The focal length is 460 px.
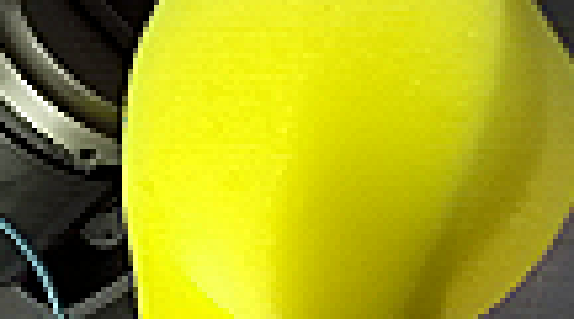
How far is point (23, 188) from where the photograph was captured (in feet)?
0.724

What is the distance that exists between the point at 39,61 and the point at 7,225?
0.077 m

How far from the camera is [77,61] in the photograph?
21.0cm

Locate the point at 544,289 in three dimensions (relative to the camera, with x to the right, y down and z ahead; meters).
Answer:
(0.339, 0.173, 0.664)

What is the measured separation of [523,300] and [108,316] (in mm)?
570

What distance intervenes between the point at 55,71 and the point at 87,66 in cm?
1.8

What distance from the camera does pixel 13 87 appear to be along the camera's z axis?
19.1 centimetres

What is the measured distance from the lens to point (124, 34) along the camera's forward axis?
236mm

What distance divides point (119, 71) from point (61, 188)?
0.067 meters

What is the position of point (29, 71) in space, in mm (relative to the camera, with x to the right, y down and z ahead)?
(-115, -39, 194)

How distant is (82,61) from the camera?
0.213 m

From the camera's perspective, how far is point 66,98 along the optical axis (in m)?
0.201

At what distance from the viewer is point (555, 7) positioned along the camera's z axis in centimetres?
51.5

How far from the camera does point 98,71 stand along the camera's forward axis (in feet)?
0.713

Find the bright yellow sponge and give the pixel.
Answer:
(337, 156)
